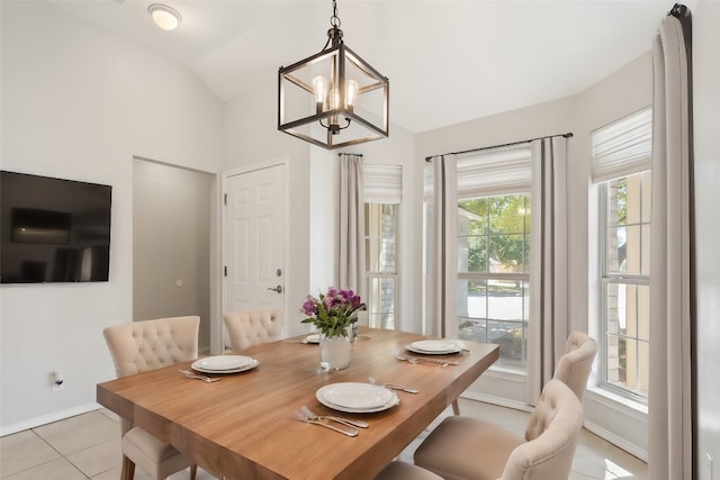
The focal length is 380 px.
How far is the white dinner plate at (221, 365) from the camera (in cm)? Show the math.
Edges: (190, 364), (258, 364)
True size ≈ 29.9 cm
Size in the image = 258 - 190 = 68 px
Distance from the camera = focal length * true size / size in the image = 380 * 29.9 / 68 = 167.1 cm
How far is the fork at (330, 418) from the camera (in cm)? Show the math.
Edges: (300, 410), (367, 428)
True size ≈ 22.0 cm
Size in the image = sqrt((367 - 300)^2 + (428 - 410)^2) = 69 px
Distance from the camera = focal length * true size / size in the image = 380 * 22.0 / 69 = 121.2 cm
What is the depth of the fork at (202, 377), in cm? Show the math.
Edges: (178, 370), (219, 380)
True size ≈ 17.6 cm
Size in the image = sqrt((219 - 178)^2 + (380 - 370)^2) = 42 px
Distance from the camera = focal length * true size / size in the image = 380 * 17.6 / 42 = 159.2 cm
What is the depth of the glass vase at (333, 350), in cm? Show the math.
Edges: (335, 336), (336, 370)
True size ≈ 15.7 cm
Size in the image = sqrt((336 - 335)^2 + (370 - 336)^2) = 34 px
Distance from the camera = focal length * true size / size in the image = 380 * 15.7 / 34 = 175.5 cm
